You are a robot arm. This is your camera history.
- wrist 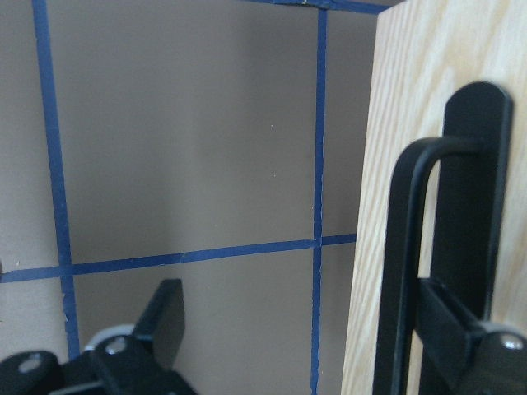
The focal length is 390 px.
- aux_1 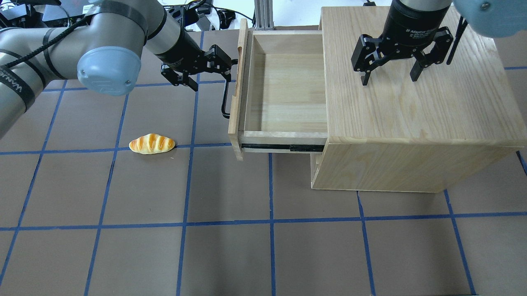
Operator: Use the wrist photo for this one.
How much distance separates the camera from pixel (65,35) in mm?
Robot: About 307 mm
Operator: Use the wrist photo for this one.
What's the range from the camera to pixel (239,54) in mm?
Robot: About 354 mm
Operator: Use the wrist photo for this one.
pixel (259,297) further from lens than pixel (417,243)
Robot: Yes
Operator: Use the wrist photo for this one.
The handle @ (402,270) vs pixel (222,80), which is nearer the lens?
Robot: The handle @ (402,270)
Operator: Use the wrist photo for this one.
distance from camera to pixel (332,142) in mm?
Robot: About 400 mm
